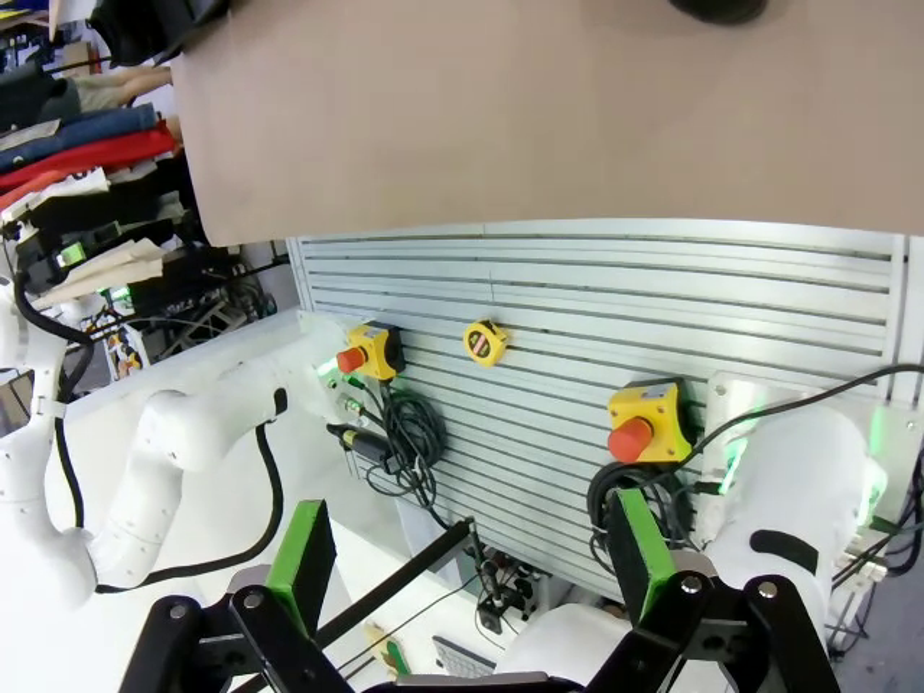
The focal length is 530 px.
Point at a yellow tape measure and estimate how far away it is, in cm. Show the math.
Location: (485, 340)
Opposite edges: (485, 321), (485, 365)
Span in the image = 365 - 321 = 44 px
Real span ≈ 6.3 cm
Distance from the camera = focal length × real span / span in the image = 530 × 6.3 / 44 = 75.9 cm
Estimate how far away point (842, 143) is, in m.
0.246
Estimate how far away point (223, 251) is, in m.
2.908
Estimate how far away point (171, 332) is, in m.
3.322
